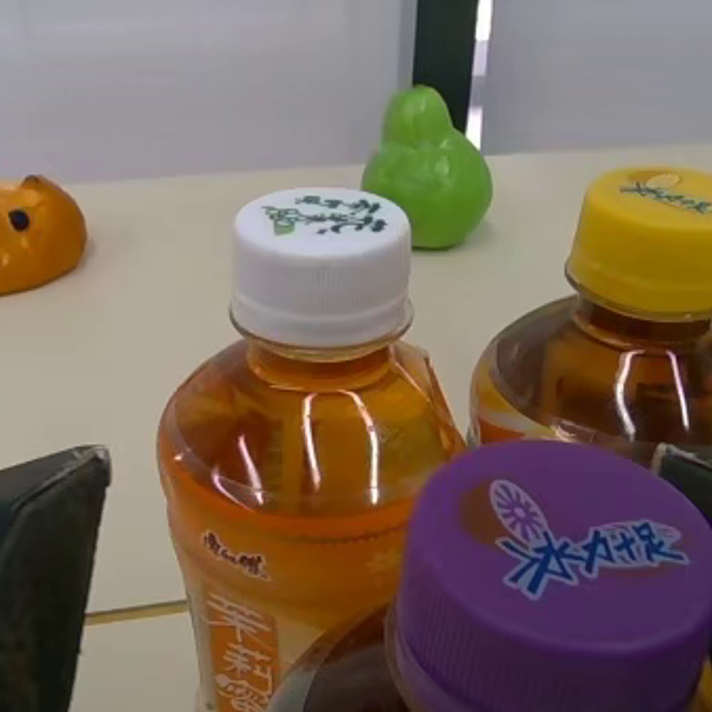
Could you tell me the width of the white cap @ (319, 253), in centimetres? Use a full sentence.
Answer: To fit around the white cap @ (319, 253), the fingers should spread 2.8 centimetres.
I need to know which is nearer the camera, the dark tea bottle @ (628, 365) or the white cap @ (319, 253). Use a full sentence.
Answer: Of the dark tea bottle @ (628, 365) and the white cap @ (319, 253), the one in front from the camera's view is the white cap.
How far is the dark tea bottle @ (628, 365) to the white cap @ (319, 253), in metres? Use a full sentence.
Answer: Measured in 3D, the distance from the dark tea bottle @ (628, 365) to the white cap @ (319, 253) is 0.066 metres.
